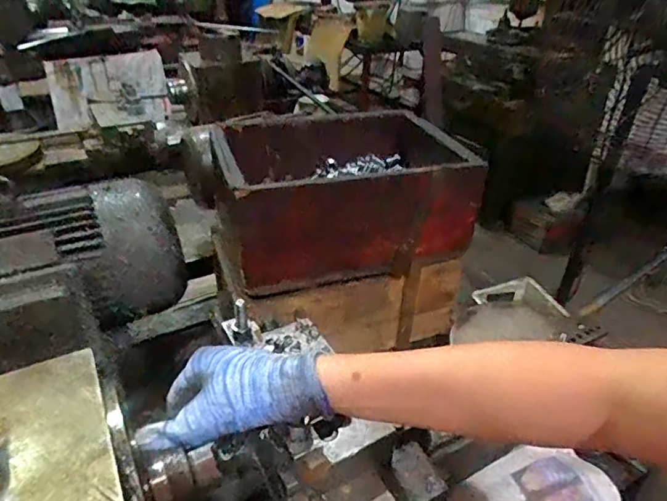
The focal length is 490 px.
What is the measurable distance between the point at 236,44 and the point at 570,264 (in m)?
1.722

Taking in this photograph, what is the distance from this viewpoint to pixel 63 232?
1.958 feet

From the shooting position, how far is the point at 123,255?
623mm

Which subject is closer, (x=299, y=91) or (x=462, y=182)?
(x=462, y=182)

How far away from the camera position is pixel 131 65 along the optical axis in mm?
2533

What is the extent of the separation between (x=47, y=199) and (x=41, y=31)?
2.278 m

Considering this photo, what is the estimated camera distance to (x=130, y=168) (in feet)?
3.883

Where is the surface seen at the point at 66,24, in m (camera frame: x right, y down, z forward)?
(-1.315, -1.115, 2.438)

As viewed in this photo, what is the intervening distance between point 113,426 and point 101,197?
37.4 cm

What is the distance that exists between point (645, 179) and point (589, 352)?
2502 mm

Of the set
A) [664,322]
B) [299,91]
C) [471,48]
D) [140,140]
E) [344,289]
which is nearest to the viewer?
[344,289]

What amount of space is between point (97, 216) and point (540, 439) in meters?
0.539

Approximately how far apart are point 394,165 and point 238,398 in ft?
1.909

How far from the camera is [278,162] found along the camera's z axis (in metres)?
0.816

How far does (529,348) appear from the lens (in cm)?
34.7

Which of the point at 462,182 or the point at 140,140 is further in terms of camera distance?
the point at 140,140

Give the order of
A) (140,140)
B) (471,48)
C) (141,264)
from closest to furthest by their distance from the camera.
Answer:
(141,264)
(140,140)
(471,48)

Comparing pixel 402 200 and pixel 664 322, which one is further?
pixel 664 322

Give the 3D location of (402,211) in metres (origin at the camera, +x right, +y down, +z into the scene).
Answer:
(0.097, -0.055, 0.692)

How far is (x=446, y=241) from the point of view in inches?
28.97

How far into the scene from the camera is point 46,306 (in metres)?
0.525

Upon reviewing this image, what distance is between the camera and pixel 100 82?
8.236 feet

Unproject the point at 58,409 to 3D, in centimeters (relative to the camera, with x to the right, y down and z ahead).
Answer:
(-19.5, 11.3, 35.1)
